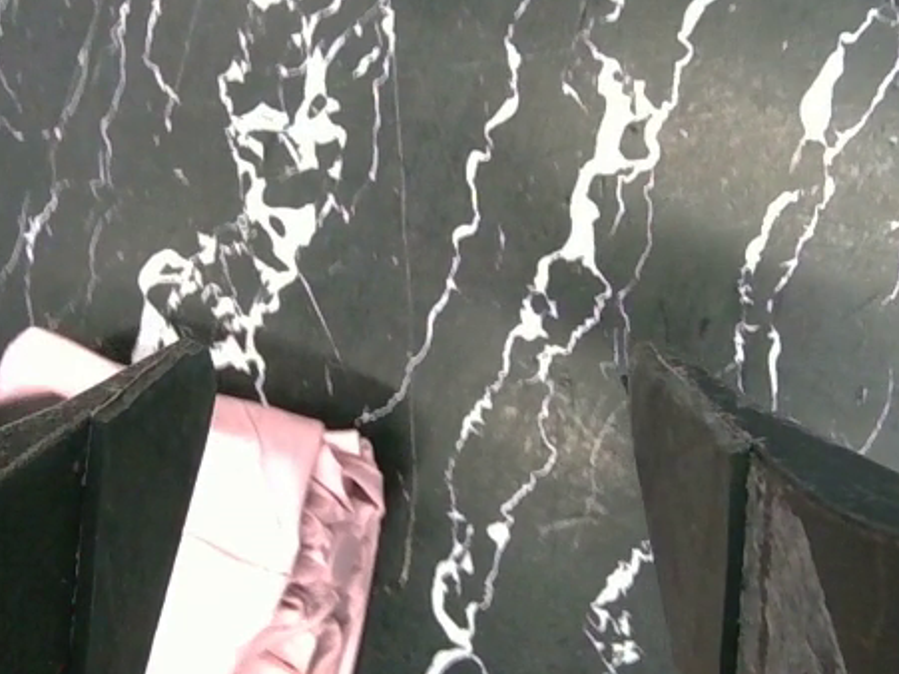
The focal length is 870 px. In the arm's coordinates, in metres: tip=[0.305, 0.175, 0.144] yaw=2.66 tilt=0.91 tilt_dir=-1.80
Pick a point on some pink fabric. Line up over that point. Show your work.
Pink fabric: pixel (262, 619)
Going straight down, the gripper lands at: (553, 314)
Offset right in the image ~ -0.063 m
Offset up in the image ~ -0.076 m
Image right, in the arm's axes = (cos(yaw), sin(yaw)) = (cos(2.66), sin(2.66)) = (-0.886, 0.463)
Image up, in the arm's axes = (-sin(yaw), cos(yaw)) = (-0.463, -0.886)
Move = offset right * image right + offset up * image up = -0.063 * (-0.886, 0.463) + (-0.076) * (-0.463, -0.886) = (0.091, 0.038) m
New position = tip + move = (0.305, 0.175) + (0.091, 0.038) = (0.396, 0.213) m
Length of the move = sqrt(0.091**2 + 0.038**2) = 0.099 m
Lined up already (within 0.02 m)? 0.099 >= 0.02, so no
